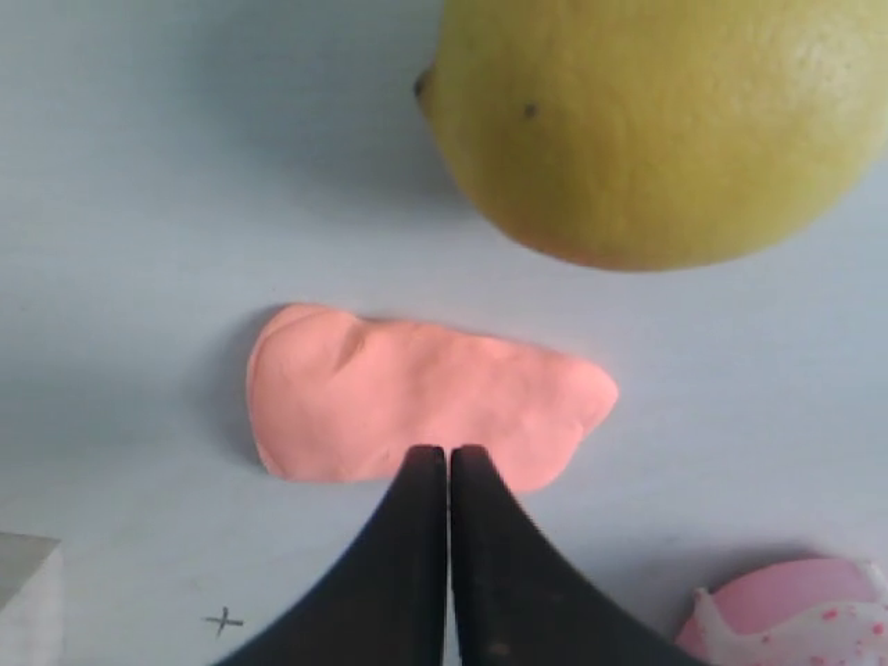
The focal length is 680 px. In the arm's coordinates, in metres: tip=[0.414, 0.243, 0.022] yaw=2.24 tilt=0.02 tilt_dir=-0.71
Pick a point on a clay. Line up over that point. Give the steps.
Clay: at (347, 389)
Spot straight below the gripper: (450, 405)
Error right in the image ≈ -0.023 m
Error up in the image ≈ 0.003 m
Image right, in the arm's axes = (cos(yaw), sin(yaw)) = (cos(2.24), sin(2.24)) = (-0.620, 0.784)
Image up, in the arm's axes = (-sin(yaw), cos(yaw)) = (-0.784, -0.620)
Move = error right * image right + error up * image up = -0.023 * (-0.620, 0.784) + 0.003 * (-0.784, -0.620) = (0.012, -0.020) m
New position = tip + move = (0.414, 0.243) + (0.012, -0.020) = (0.426, 0.223) m
Distance to move = sqrt(0.012^2 + (-0.020)^2) = 0.023 m
Lined up before the move (within 0.02 m)? 0.023 >= 0.02, so no
